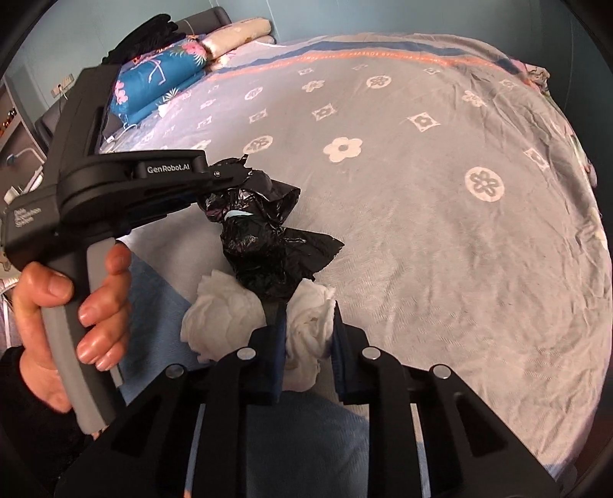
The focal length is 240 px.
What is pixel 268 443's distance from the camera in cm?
10.7

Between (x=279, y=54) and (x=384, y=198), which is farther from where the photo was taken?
(x=279, y=54)

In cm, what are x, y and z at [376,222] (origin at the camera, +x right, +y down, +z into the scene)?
(5.5, -2.1, 18.4)

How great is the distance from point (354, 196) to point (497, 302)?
0.15m

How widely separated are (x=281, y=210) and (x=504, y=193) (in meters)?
0.21

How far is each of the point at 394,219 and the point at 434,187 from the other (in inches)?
2.16

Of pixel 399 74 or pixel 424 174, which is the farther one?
pixel 399 74

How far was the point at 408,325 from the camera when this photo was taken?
0.438 feet

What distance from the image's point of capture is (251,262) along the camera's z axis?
15.6 centimetres

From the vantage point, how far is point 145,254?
24.2cm

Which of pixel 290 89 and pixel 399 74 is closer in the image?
pixel 399 74

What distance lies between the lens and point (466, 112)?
0.747ft

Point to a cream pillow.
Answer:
(238, 34)

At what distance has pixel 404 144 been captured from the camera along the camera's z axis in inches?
8.98

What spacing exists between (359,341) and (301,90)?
0.44m

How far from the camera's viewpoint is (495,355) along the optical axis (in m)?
0.10

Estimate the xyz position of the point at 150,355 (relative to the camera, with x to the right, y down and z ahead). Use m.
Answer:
(-0.140, 0.095, 0.158)

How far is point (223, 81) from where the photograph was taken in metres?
0.58
